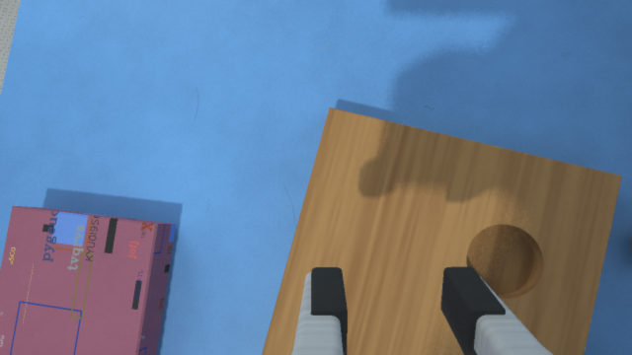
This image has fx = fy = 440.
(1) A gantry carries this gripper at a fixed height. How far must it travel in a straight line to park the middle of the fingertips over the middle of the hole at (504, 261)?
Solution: 4.7 centimetres
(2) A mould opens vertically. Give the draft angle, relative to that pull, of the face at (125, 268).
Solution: 90 deg
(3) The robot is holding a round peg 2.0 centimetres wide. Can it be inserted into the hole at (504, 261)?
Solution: yes
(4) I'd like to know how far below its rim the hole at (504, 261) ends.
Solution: 1.0 centimetres
